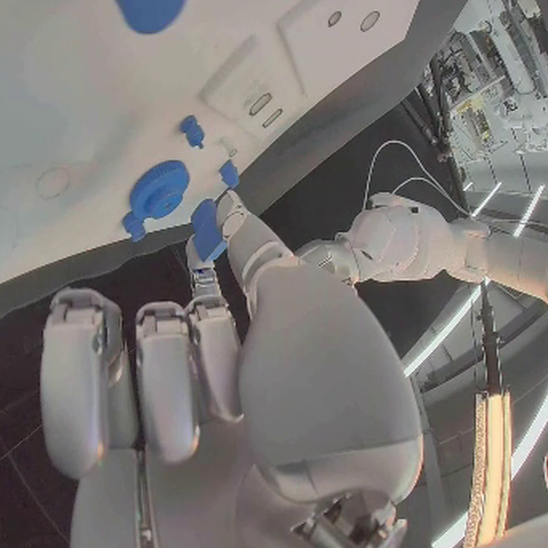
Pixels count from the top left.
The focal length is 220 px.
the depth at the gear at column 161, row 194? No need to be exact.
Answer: The gear at column 161, row 194 sits about 0.17 m away.
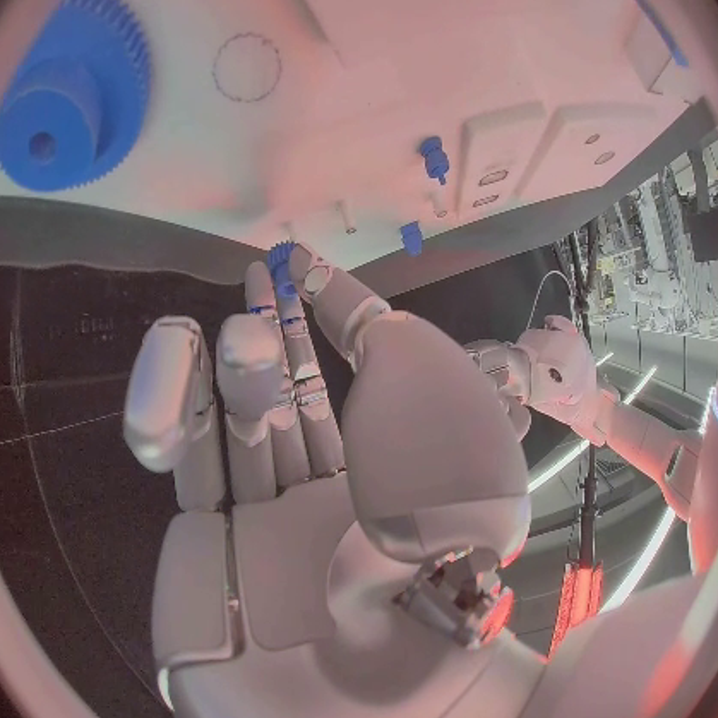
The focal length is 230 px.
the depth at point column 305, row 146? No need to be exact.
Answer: Point column 305, row 146 sits about 0.09 m away.
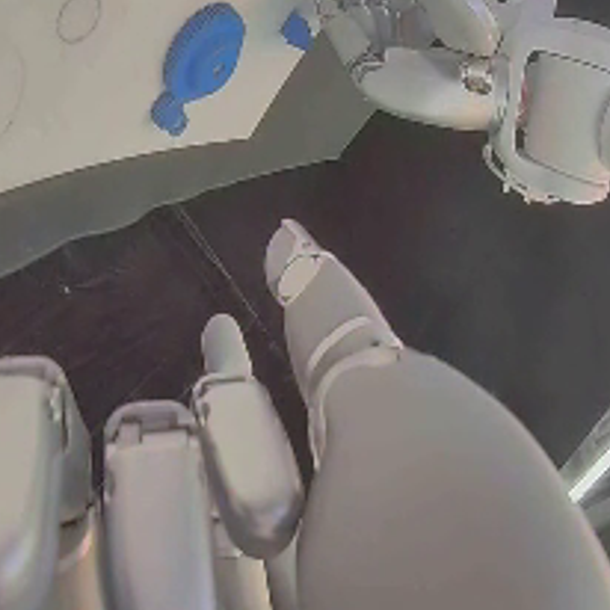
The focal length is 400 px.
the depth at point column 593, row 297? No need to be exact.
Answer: Point column 593, row 297 sits about 1.08 m away.
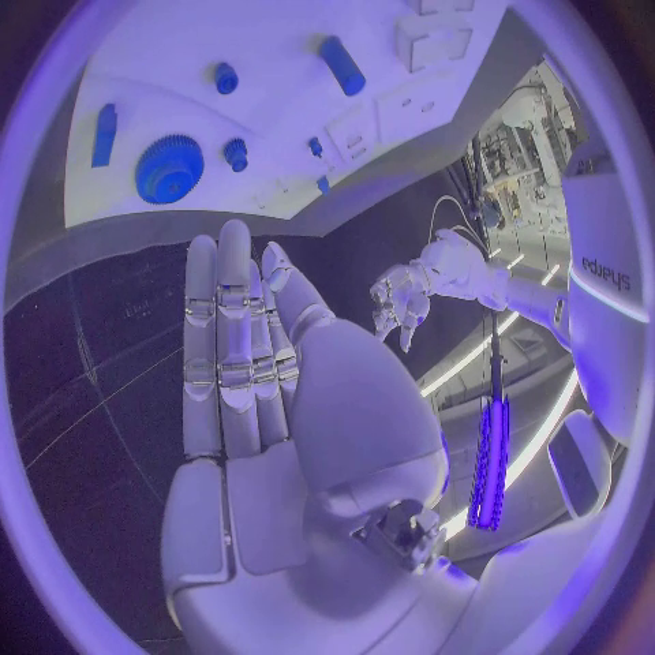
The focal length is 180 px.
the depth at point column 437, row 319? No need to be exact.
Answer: Point column 437, row 319 sits about 1.23 m away.
